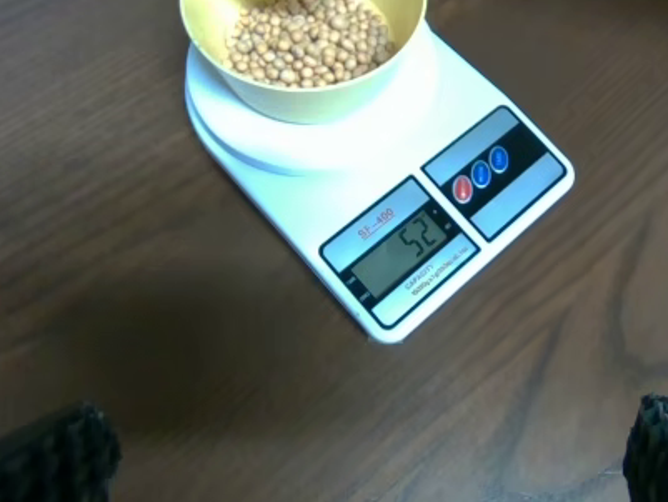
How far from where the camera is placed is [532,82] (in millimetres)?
337

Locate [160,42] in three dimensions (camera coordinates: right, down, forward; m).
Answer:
(-0.111, -0.135, 0.357)

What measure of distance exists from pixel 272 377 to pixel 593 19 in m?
0.317

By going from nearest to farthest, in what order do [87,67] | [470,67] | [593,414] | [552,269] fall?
[593,414] < [552,269] < [470,67] < [87,67]

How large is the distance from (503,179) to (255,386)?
0.559ft

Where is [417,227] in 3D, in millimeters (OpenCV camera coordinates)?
(44, -12, 281)

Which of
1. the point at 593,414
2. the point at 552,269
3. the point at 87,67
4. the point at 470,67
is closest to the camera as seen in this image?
the point at 593,414

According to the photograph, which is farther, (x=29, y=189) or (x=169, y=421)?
(x=29, y=189)

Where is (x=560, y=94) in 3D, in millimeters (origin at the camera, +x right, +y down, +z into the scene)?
(145, -100, 333)

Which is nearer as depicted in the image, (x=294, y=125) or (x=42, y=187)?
(x=294, y=125)

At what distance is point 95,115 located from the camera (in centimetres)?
33.6

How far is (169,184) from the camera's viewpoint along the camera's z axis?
0.316 metres

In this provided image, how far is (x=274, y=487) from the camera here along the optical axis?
0.831 ft

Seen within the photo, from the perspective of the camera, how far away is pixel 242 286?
0.956ft

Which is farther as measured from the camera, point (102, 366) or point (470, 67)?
point (470, 67)

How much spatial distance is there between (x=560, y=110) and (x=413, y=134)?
0.105 metres

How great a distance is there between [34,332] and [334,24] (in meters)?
0.224

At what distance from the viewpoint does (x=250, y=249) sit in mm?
299

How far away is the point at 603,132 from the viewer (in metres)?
0.322

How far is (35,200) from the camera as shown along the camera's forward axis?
1.033 ft

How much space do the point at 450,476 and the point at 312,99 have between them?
0.187 m

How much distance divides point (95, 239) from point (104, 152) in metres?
0.055

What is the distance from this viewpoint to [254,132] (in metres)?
0.284
